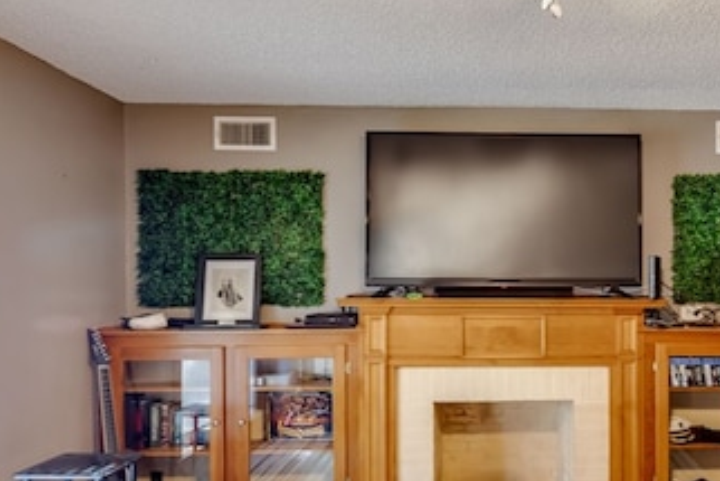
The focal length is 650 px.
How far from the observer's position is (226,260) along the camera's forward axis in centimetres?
428

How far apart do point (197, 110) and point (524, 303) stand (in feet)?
7.86

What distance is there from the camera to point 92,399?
4033 millimetres

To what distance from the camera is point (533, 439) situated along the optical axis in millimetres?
4069

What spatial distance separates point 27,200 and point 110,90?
97 centimetres

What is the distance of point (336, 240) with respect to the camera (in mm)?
4278

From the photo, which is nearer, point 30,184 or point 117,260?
point 30,184

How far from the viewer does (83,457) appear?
3439mm

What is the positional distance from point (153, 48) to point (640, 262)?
2862mm

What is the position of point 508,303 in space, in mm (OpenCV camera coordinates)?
(879, 368, 3686)

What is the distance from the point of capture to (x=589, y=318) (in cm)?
361

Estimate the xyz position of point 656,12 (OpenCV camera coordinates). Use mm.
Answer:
(1229, -947, 2571)

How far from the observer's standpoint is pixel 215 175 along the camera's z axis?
173 inches

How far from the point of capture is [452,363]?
3734 mm

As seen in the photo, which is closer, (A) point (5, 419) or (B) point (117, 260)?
(A) point (5, 419)

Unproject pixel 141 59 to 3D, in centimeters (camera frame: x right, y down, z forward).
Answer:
(-103, -89, 365)

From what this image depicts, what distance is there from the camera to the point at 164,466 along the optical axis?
4.16m

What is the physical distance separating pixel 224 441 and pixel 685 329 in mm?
2775

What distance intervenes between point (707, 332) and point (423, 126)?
2153mm

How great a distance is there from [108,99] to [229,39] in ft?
4.69

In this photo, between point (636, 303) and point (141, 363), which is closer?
point (636, 303)
